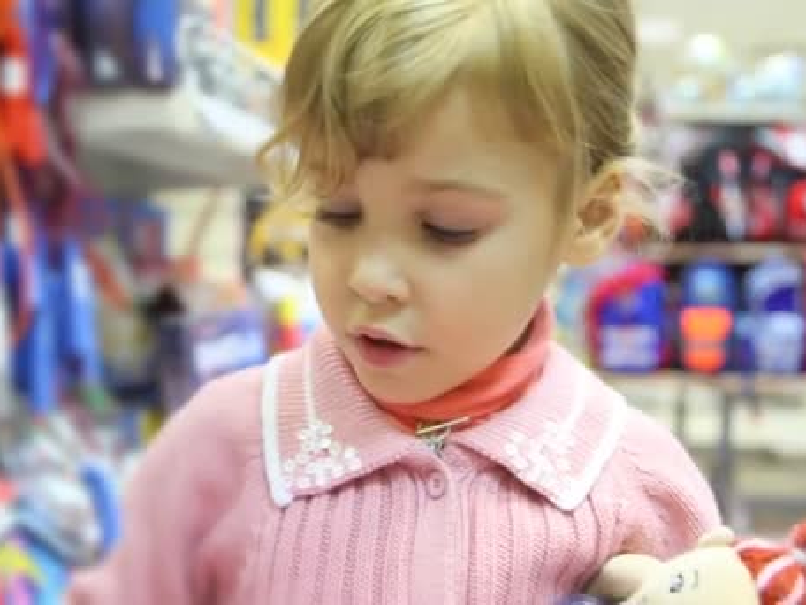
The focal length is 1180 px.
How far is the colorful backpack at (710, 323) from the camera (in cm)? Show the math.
Endpoints: (710, 260), (702, 372)
Real size ~ 28.8 cm
Size in the image = sqrt((710 - 702)**2 + (372 - 260)**2) = 112 px
Distance from the camera = focal length * real size / size in the image = 1180 * 28.8 / 112 = 303.4 cm
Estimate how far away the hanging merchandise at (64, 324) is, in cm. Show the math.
Endpoints: (39, 241), (54, 405)
Real size ~ 17.8 cm
Size in the image = sqrt((54 - 39)**2 + (405 - 241)**2) = 165 px
Distance from the camera = focal length * real size / size in the image = 1180 * 17.8 / 165 = 127.3 cm
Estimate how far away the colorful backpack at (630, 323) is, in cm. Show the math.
Endpoints: (630, 264), (629, 372)
Real size ~ 27.1 cm
Size in the image = sqrt((630 - 629)**2 + (372 - 264)**2) = 108 px
Distance from the camera = focal length * real size / size in the image = 1180 * 27.1 / 108 = 296.1 cm
